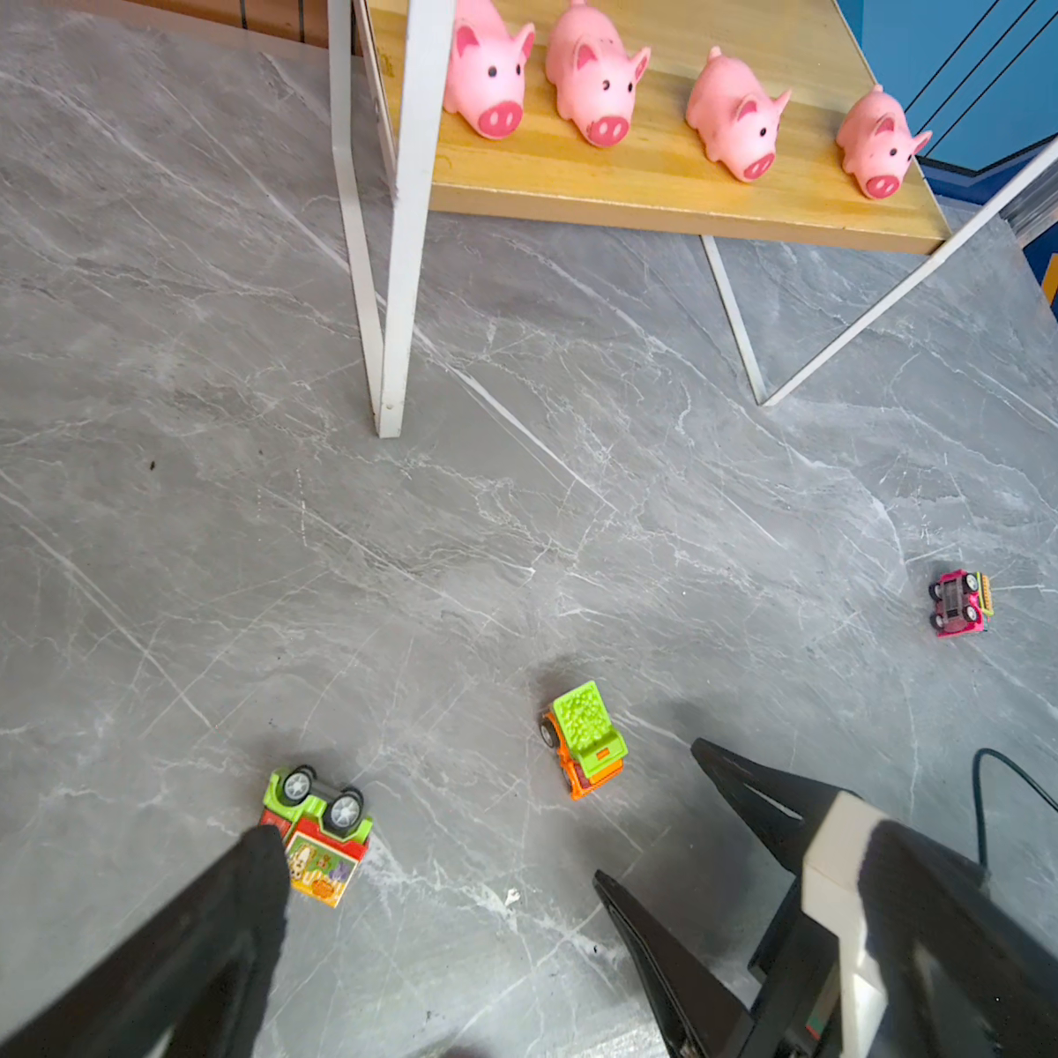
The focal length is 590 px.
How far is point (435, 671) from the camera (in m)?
0.307
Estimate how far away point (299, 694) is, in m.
0.281
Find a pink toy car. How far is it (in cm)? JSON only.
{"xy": [963, 614], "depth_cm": 42.5}
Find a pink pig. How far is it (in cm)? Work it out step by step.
Pixel: (733, 112)
Edge pixels: (692, 91), (775, 141)
Size in the image = √((775 - 692)² + (141 - 91)²) = 97 px
True size ≈ 4.1 cm
Depth = focal length × true size / size in the image = 590 × 4.1 / 97 = 24.9 cm
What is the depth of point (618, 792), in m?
0.319
